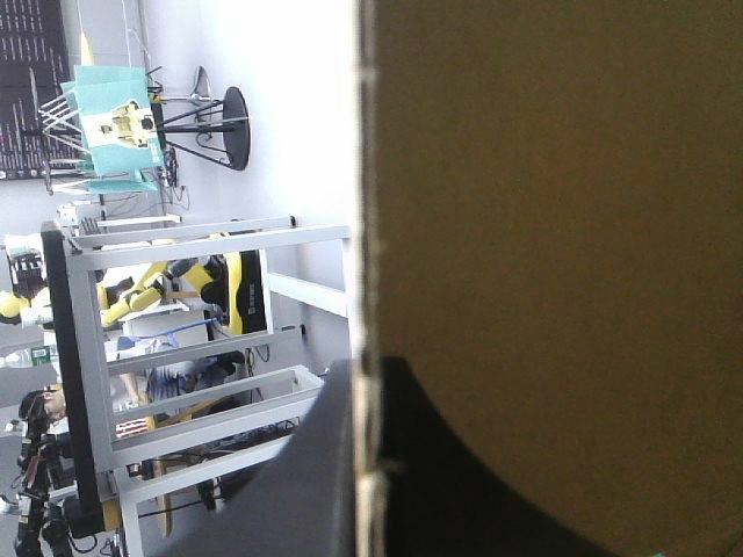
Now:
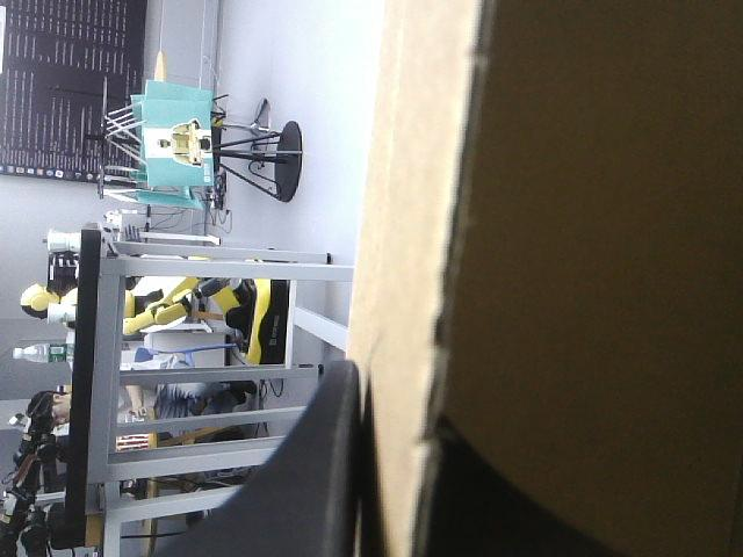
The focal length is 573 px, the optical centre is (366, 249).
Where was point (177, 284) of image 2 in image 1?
[146, 270]
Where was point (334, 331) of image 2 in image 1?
[311, 291]
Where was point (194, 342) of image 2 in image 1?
[174, 323]
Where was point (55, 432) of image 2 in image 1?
[52, 431]
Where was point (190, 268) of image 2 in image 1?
[158, 253]
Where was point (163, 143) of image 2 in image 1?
[104, 129]
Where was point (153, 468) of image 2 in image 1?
[157, 448]
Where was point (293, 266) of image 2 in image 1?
[259, 235]
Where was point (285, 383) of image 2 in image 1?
[270, 348]
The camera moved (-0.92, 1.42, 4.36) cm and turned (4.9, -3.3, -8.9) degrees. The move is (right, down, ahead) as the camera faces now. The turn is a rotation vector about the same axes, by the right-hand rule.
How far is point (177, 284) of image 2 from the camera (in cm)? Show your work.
Same point in image 1: (146, 270)
Lens distortion: small
Corrected for the turn = (146, 270) rotated by (-4.9, 3.3, 8.9) degrees = (178, 287)
Parallax in y = 287 − 284 = 3 px, too small to triangulate
Estimated depth ≈ 323.1 cm
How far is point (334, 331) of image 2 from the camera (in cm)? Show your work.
Same point in image 1: (311, 291)
Lens distortion: small
Corrected for the turn = (311, 291) rotated by (-4.9, 3.3, 8.9) degrees = (334, 334)
Parallax in y = 334 − 331 = 3 px, too small to triangulate
Estimated depth ≈ 239.1 cm
